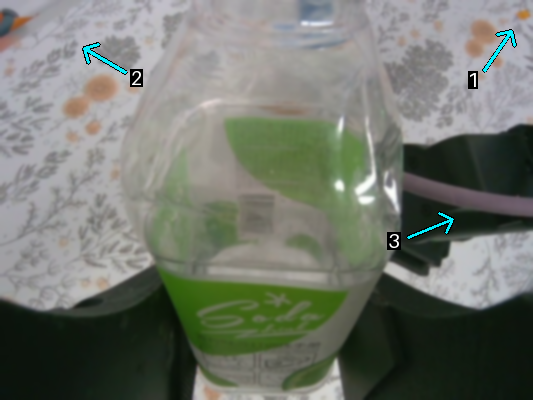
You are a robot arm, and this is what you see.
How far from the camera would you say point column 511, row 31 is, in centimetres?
52.7 centimeters or so.
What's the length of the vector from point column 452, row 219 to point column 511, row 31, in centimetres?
I'd say 55.2 centimeters.
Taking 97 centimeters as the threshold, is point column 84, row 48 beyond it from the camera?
No
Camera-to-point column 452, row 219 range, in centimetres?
It's roughly 16.8 centimeters from the lens.
